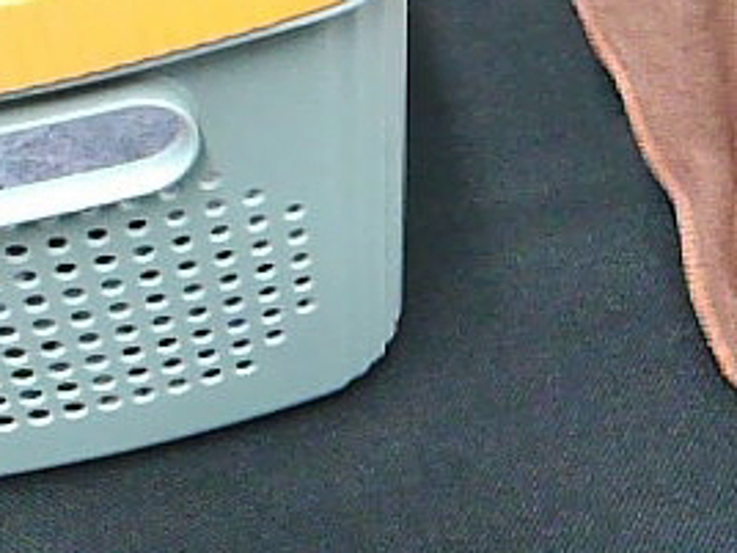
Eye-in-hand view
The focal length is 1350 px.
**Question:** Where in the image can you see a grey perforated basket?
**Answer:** column 15, row 199

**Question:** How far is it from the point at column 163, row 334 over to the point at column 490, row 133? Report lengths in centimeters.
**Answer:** 18.5 centimeters

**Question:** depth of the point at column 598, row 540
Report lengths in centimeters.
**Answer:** 40.5 centimeters

